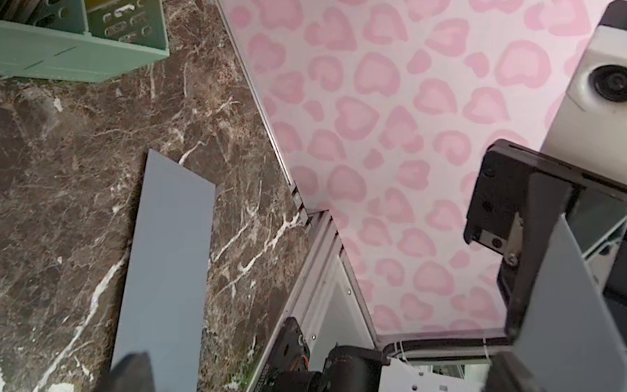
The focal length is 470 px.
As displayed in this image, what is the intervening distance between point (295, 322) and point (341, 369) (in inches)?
5.42

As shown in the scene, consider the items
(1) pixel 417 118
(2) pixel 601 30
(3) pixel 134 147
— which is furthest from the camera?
(1) pixel 417 118

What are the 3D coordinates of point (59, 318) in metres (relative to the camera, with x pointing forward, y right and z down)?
(0.383, -0.195, 0.084)

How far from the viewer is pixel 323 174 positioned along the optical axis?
32.66 inches

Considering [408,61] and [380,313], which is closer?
[408,61]

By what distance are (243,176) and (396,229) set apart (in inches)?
13.13

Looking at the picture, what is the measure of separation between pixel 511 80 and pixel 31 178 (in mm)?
595

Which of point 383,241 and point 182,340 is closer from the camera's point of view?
point 182,340

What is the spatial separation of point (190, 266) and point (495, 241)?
1.096 ft

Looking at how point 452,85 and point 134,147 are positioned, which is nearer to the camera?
point 134,147

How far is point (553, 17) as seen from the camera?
1.947ft

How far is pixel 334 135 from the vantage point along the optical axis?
0.783 metres

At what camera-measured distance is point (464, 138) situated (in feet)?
2.364

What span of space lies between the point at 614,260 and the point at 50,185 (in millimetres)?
388

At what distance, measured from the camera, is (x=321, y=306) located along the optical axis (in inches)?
30.10

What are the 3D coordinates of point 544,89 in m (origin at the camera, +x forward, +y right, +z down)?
(0.647, 0.328, -0.143)

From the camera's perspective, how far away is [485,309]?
872 millimetres

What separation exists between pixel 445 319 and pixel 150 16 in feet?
2.420

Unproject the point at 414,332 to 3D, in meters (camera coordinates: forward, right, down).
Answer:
(0.950, 0.194, 0.235)

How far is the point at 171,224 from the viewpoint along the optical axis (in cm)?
49.1

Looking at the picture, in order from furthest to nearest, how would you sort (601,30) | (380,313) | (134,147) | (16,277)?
(380,313), (134,147), (16,277), (601,30)

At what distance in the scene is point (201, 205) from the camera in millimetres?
537

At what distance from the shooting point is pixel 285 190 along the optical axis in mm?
723
